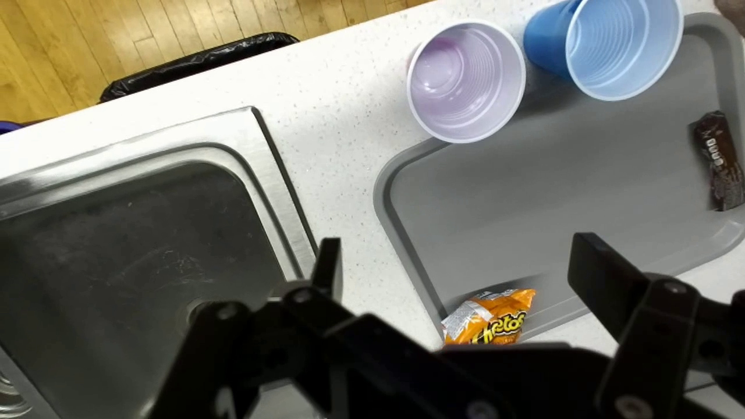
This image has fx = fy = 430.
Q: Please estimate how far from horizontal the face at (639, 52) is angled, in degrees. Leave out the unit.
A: 73
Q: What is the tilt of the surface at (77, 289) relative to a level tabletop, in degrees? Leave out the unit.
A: 23
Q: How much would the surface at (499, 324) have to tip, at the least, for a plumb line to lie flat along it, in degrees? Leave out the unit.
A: 78
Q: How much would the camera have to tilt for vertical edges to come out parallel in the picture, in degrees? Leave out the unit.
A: 68
